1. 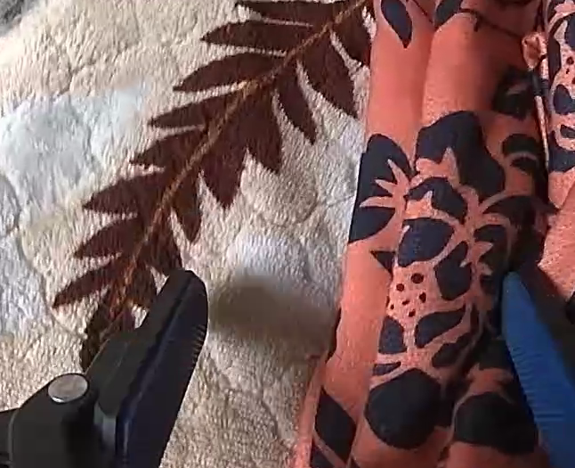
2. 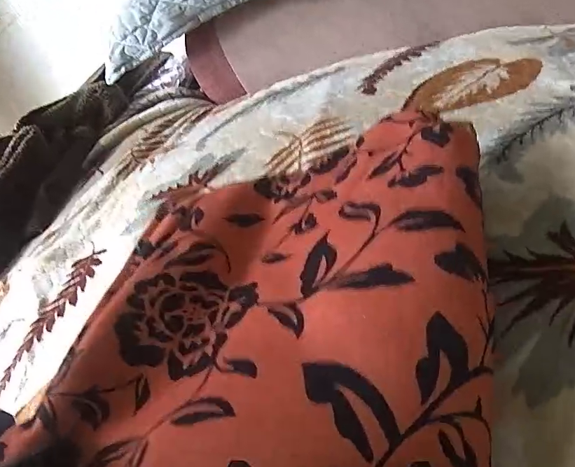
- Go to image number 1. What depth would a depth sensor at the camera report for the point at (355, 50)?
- Around 6.6 inches.
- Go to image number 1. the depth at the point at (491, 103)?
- Approximately 4.5 inches.
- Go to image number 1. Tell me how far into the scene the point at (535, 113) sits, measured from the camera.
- Estimated at 4.6 inches.
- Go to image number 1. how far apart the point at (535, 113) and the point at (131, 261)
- They're about 4.2 inches apart.
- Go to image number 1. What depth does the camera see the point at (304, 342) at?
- It's about 5.3 inches away.
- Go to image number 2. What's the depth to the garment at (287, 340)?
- Close to 6.8 inches.
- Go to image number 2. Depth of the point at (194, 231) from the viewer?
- Looks like 10.3 inches.
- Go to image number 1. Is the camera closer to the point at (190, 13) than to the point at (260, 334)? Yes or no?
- no
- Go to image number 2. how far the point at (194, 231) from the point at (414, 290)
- ~5.9 inches
